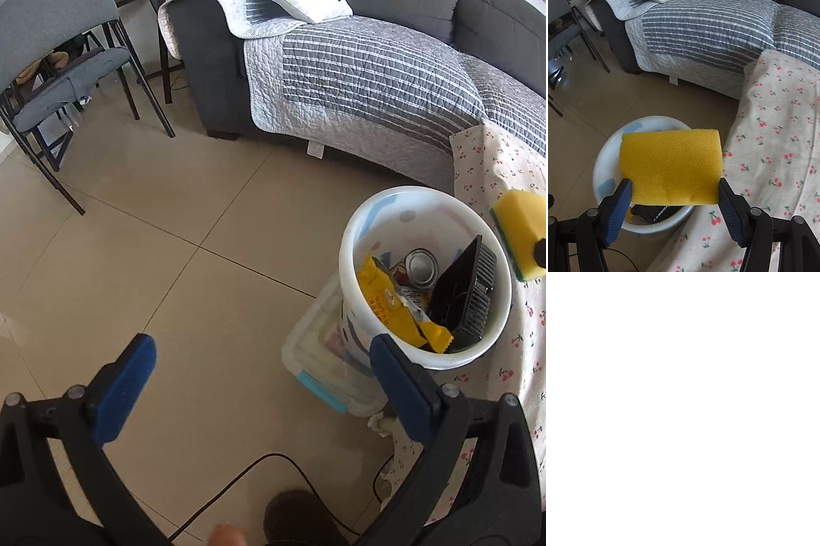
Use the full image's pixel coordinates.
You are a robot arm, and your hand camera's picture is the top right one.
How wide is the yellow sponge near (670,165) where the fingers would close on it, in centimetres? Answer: 8 centimetres.
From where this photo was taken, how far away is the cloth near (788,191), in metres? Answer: 0.15 metres.
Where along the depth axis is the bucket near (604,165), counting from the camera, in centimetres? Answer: 26 centimetres.
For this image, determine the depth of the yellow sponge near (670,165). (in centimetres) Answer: 11 centimetres.
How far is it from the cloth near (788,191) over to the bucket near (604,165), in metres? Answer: 0.29 metres.
